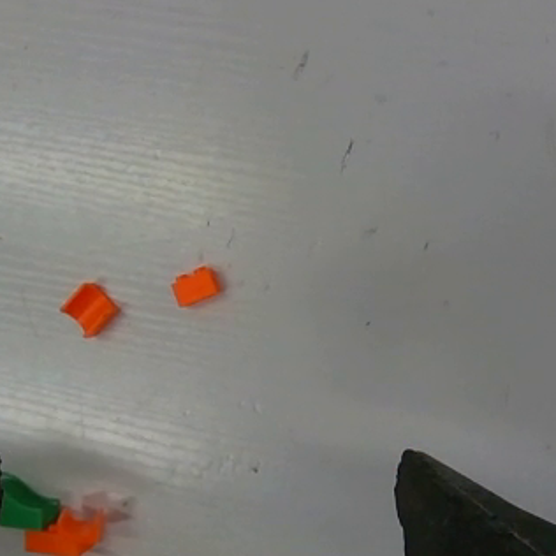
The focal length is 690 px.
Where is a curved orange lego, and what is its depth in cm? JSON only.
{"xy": [90, 305], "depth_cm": 27.4}
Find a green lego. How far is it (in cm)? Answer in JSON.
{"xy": [27, 511], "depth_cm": 28.3}
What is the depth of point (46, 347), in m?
0.287
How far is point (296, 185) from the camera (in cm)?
25.3
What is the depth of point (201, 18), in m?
0.253
